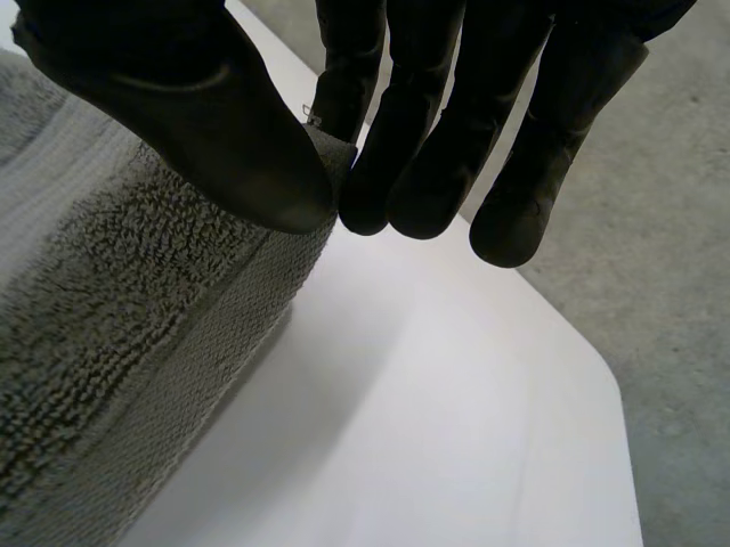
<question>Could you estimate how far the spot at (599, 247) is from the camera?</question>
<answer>52.1 cm</answer>
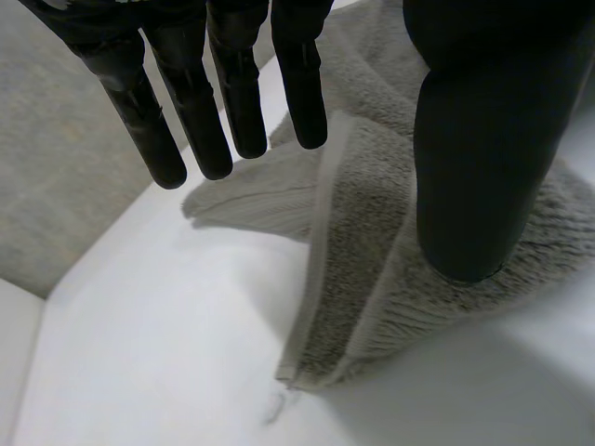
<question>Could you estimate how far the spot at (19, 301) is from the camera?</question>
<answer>56.9 cm</answer>
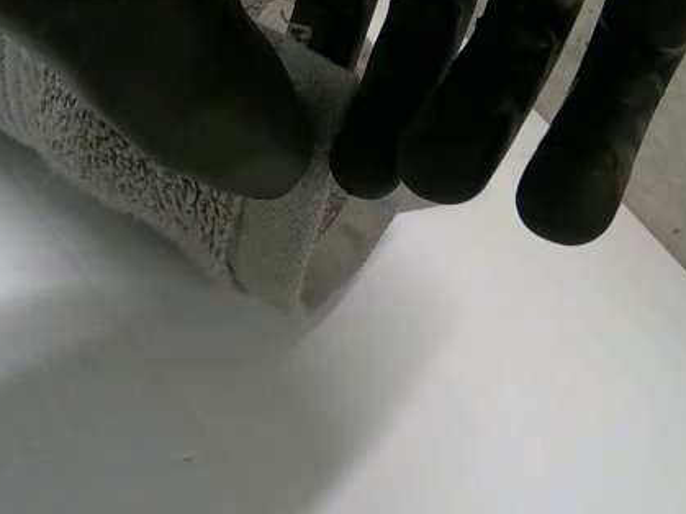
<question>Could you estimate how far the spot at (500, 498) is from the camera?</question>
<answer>23.1 cm</answer>
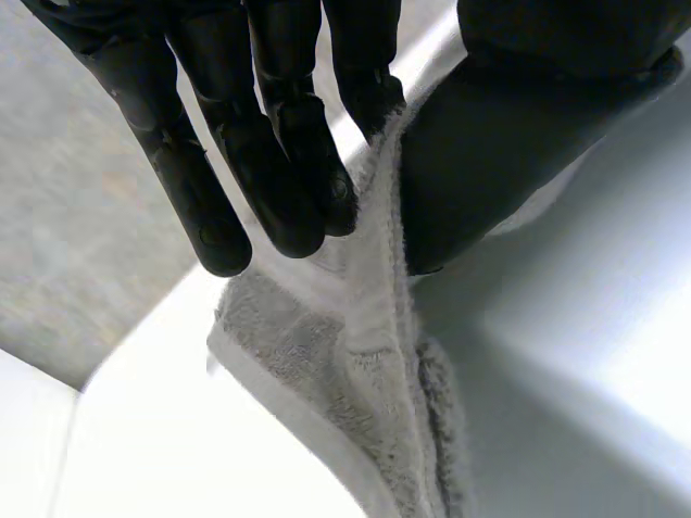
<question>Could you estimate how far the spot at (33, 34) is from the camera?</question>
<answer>49.8 cm</answer>
